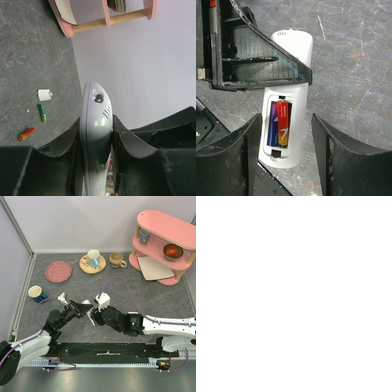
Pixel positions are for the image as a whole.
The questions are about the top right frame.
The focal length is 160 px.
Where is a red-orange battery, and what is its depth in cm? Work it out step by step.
Position in the image: (283, 122)
Endpoints: (282, 100), (282, 145)
Size in the image = 145 − 100 = 45 px
Real size ≈ 4.5 cm
Depth = focal length × real size / size in the image = 160 × 4.5 / 45 = 16.0 cm
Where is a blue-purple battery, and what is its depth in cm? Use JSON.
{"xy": [272, 124], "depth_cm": 15.5}
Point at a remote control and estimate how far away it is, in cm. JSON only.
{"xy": [299, 98], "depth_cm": 15.6}
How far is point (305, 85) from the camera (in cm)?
16.0
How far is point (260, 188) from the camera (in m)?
0.30
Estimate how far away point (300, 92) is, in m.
0.16
